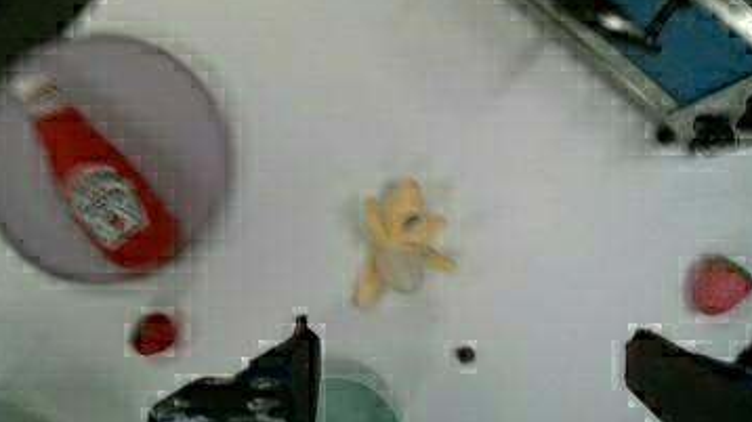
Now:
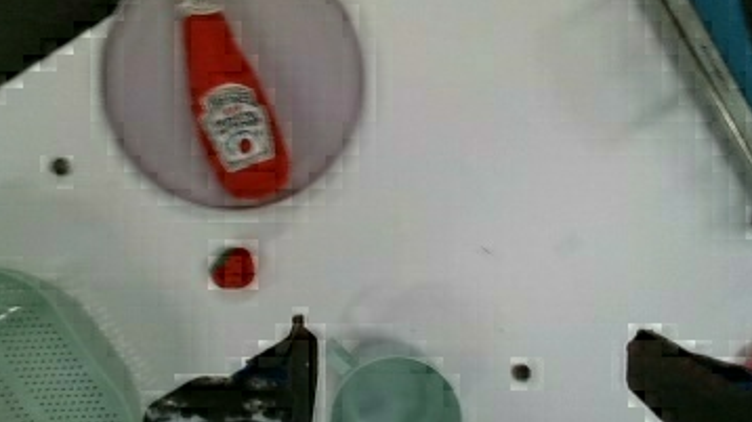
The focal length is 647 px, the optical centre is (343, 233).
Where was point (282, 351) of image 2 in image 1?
on the gripper
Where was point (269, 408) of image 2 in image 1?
on the gripper
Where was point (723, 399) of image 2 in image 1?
on the gripper
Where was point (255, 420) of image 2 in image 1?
on the gripper
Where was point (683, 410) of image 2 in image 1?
on the gripper
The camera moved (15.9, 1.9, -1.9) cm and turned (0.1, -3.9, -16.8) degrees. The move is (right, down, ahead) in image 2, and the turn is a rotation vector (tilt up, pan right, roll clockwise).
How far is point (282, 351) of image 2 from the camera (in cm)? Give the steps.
Match in image 1: it moves with the camera, so can't triangulate
Depth ≈ 14.1 cm
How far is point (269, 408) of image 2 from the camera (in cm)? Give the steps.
Match in image 1: it moves with the camera, so can't triangulate
Depth ≈ 11.4 cm
